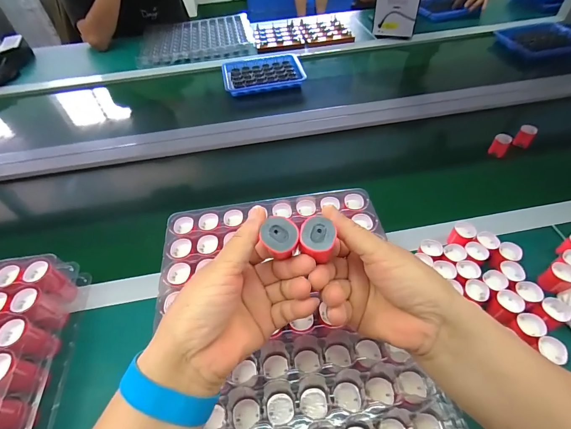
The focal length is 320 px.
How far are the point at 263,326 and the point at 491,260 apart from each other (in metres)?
0.366

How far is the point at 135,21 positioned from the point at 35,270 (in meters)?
0.937

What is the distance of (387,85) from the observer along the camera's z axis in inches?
41.55

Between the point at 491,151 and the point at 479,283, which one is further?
the point at 491,151

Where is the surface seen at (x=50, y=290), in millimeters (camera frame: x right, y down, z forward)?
(-306, 99, 414)

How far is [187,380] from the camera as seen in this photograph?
0.689 ft

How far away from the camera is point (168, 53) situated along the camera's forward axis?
3.104ft

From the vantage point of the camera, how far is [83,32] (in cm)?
96.8

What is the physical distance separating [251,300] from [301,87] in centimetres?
70.4

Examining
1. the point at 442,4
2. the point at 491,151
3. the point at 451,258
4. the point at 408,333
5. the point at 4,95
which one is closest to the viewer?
the point at 408,333

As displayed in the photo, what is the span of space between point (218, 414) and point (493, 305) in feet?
1.160

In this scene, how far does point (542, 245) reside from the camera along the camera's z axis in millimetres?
514

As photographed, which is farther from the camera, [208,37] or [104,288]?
[208,37]

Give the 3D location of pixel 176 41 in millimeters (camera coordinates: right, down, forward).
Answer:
(-339, -541, 993)

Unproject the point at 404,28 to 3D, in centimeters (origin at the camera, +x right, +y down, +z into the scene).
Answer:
(35.0, -54.4, 93.3)

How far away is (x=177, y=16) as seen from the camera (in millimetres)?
1137

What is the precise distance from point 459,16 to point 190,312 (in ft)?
4.182

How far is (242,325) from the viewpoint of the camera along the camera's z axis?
0.242 meters

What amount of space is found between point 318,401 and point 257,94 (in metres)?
0.719

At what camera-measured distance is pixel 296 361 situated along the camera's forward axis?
1.236 feet

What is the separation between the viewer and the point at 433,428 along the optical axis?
0.328 metres

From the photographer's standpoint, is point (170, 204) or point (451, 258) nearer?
point (451, 258)

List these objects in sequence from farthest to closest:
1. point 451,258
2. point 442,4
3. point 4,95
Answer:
point 442,4 > point 4,95 > point 451,258
